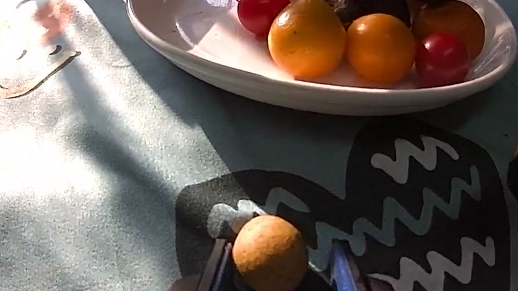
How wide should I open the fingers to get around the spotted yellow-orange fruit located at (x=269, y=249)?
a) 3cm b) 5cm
a
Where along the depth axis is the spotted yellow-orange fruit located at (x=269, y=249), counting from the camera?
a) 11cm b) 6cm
a
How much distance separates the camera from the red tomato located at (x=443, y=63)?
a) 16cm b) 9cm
a
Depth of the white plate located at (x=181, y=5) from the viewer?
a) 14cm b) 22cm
b
